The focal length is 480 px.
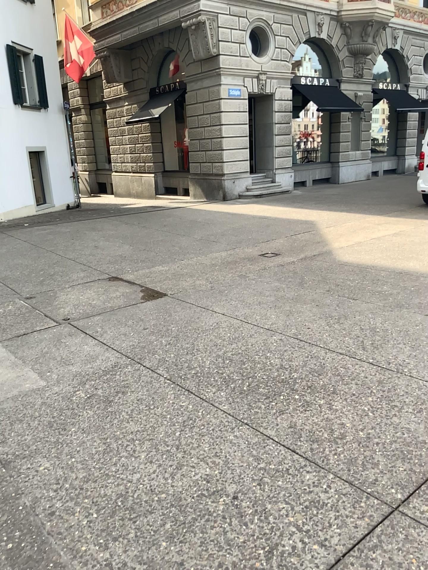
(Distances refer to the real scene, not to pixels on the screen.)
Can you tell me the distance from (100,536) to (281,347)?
198cm

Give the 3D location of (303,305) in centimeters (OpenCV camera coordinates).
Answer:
(84, 24, 441)

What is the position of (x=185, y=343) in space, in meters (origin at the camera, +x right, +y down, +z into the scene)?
(-0.22, 0.51, 3.75)

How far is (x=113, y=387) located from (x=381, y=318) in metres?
2.27

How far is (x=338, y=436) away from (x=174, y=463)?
2.77 ft

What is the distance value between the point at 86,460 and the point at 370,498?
1.33m

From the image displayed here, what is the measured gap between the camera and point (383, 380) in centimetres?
294

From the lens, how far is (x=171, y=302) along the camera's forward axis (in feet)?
15.6

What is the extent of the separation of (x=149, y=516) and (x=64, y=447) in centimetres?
72

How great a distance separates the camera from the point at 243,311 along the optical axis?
4355 mm

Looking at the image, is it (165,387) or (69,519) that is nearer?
(69,519)

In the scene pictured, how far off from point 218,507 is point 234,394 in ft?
3.16

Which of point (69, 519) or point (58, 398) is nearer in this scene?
point (69, 519)

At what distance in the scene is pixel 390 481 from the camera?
2.08 m

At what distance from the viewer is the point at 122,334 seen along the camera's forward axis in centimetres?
401

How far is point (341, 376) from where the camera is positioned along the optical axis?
3.04 meters

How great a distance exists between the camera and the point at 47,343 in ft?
12.8

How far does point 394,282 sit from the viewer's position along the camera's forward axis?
4887 mm

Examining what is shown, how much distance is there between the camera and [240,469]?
222 cm

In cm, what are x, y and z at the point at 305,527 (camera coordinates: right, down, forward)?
(36, 98, 187)
